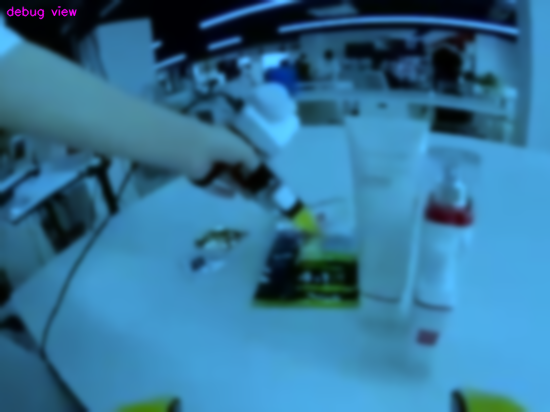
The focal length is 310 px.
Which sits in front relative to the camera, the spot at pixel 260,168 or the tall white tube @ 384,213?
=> The tall white tube @ 384,213, by the look of it.
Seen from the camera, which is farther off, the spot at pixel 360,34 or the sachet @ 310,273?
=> The spot at pixel 360,34.
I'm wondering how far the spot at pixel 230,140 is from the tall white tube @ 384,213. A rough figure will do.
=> Straight line: 187 mm.
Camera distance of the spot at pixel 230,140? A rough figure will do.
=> Its depth is about 329 mm.
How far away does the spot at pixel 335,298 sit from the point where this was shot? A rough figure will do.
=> 305 mm, roughly.
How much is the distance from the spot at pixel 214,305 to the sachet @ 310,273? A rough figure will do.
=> It's about 116 mm.
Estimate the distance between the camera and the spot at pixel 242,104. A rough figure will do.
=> 350 mm or so.
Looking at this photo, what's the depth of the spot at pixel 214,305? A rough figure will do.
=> 328 mm from the camera.
